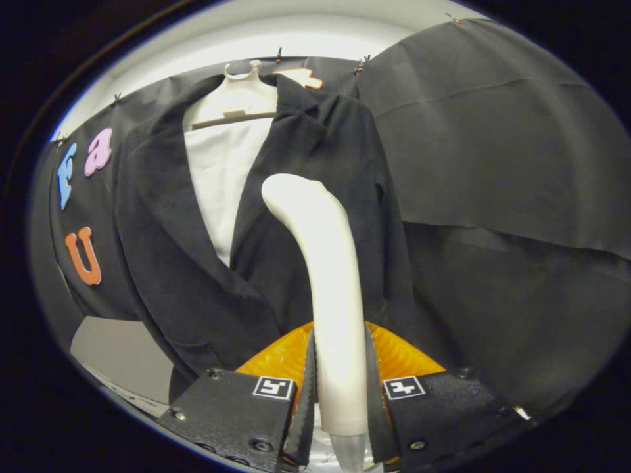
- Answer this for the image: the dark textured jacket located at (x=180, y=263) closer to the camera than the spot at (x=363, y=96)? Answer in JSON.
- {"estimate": true}
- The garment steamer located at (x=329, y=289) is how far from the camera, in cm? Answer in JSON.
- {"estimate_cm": 11.8}
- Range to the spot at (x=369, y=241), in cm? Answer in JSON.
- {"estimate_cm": 22.9}
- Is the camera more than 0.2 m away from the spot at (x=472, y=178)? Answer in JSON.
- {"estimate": true}
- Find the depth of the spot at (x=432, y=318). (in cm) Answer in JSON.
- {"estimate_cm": 52.2}
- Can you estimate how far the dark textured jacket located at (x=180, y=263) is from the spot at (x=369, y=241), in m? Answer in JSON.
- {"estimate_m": 0.210}
